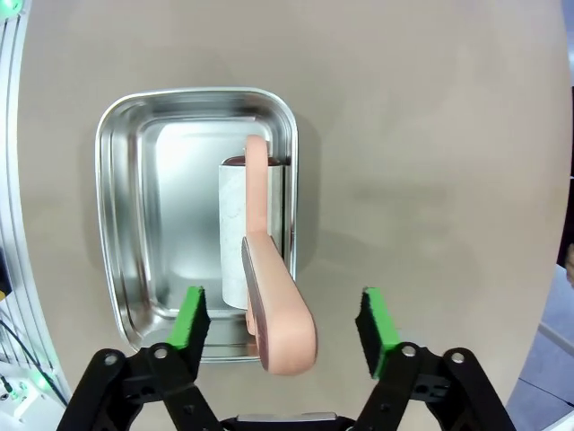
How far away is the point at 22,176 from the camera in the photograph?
220 millimetres

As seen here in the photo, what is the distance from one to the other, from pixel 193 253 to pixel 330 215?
11.5cm

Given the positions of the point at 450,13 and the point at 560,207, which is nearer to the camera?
the point at 450,13

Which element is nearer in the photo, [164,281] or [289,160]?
[289,160]

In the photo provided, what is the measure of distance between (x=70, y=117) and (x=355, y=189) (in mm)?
245

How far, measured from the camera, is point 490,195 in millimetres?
276

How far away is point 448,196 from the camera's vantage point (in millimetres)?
270

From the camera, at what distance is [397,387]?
0.263ft

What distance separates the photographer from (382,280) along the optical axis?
28.0 cm

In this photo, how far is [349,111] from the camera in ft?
0.800

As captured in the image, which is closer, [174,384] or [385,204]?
[174,384]

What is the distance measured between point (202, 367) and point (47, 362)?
0.382 metres

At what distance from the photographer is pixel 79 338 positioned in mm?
259

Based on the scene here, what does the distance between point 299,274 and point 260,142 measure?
12.6cm

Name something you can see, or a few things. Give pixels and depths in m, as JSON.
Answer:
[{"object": "pink handle", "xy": [274, 305], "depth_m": 0.120}]

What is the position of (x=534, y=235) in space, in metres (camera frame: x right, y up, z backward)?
(0.281, -0.016, -0.295)

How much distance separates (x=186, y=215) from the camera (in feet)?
0.809

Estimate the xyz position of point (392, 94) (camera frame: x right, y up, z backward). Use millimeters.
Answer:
(86, 104, -244)
